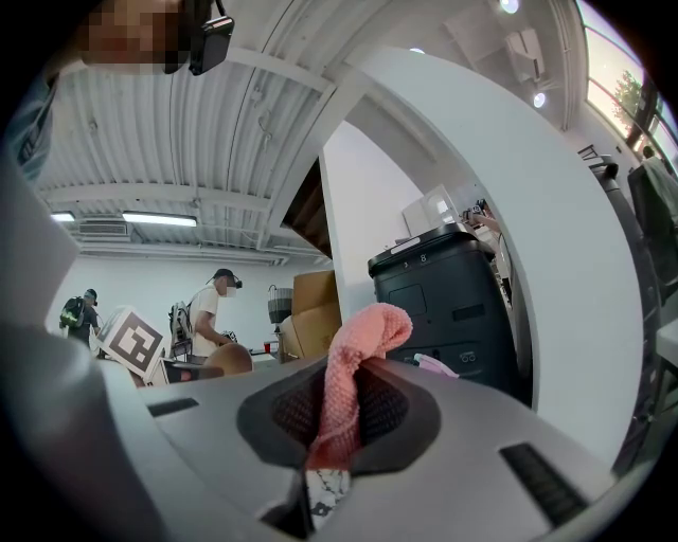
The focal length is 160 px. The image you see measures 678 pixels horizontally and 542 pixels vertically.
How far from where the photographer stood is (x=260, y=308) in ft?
10.411

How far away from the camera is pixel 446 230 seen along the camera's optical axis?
51.1 centimetres

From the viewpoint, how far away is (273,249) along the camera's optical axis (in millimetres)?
3149

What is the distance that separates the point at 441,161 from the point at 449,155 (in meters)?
0.283

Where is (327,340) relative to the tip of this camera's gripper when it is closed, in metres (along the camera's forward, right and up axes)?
(0.907, -0.080, -0.378)

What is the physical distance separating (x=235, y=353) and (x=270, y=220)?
8.376 feet

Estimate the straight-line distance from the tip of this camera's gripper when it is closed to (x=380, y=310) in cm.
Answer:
4.5

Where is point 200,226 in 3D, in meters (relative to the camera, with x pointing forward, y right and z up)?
(2.188, -2.443, 0.866)

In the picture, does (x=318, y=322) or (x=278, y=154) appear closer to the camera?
(x=318, y=322)

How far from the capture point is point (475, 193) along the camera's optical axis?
336.9cm

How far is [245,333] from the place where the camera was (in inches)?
111.03

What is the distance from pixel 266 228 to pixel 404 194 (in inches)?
91.44

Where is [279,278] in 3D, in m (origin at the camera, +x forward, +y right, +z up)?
(3.674, -1.480, -0.082)

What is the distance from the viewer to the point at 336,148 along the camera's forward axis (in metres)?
1.529

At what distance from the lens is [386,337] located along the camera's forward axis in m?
0.100

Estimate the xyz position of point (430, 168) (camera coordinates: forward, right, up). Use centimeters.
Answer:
(330.9, 228.3, 272.5)

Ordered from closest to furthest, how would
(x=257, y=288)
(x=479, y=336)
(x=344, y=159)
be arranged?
(x=479, y=336) < (x=344, y=159) < (x=257, y=288)

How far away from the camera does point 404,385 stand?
62mm

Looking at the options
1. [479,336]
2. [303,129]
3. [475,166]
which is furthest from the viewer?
[303,129]

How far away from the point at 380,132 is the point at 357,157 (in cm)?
146.9

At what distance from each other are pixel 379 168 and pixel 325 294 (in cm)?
207.3

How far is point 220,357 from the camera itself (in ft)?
0.740

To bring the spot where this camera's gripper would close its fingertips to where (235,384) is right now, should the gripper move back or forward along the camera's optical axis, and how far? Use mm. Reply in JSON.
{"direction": "back", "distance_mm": 52}

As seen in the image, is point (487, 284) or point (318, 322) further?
point (318, 322)

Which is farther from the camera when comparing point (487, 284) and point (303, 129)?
point (303, 129)

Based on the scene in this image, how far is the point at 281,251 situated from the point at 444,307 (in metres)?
3.287

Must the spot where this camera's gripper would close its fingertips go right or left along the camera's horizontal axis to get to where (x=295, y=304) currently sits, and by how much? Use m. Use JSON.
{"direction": "left", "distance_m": 0.269}
